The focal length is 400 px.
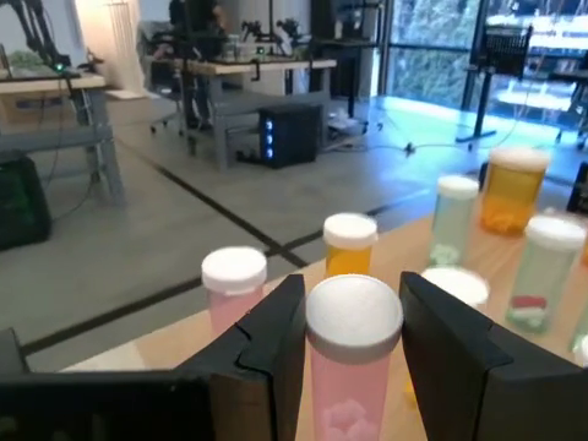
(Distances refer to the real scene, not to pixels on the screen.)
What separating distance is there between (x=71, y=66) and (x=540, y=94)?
4121 mm

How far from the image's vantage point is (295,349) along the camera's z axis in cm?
8.5

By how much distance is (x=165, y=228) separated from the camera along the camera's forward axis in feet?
7.880

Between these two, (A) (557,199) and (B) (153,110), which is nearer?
(A) (557,199)

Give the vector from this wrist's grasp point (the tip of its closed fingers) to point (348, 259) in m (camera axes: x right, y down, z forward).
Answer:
(0.012, -0.001, 0.090)

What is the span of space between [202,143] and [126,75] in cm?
162.3

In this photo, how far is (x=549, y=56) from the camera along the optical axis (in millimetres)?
3604

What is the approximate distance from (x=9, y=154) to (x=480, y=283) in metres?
2.589

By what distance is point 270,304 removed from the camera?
0.086m

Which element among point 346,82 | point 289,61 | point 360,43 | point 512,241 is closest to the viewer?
point 512,241

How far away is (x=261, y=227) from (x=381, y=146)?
77.89 inches

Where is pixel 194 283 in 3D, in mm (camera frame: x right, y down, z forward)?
(-470, 300, 1901)

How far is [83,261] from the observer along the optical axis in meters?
2.082

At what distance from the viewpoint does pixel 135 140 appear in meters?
4.050

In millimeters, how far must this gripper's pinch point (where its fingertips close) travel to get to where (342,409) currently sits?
35

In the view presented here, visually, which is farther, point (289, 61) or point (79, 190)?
point (289, 61)

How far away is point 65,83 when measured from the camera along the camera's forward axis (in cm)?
225.6

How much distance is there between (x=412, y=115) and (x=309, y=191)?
2.597 meters

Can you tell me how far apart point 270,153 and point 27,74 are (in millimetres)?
1628

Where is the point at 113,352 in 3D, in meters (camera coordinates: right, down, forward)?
(-0.093, 0.068, 0.207)

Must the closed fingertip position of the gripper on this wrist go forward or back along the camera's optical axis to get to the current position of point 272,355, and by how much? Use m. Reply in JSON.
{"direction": "back", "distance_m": 0.044}

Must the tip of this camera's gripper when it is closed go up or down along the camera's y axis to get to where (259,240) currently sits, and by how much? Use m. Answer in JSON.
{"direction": "down", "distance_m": 0.095}

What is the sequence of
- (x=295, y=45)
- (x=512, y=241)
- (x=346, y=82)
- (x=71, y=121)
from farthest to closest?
(x=346, y=82) → (x=295, y=45) → (x=71, y=121) → (x=512, y=241)

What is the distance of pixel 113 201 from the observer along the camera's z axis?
8.936 ft

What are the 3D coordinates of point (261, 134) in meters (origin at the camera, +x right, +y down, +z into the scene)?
(-0.256, -0.691, 3.206)

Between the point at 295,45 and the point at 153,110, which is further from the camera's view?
the point at 153,110

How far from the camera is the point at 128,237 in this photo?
230.0 cm
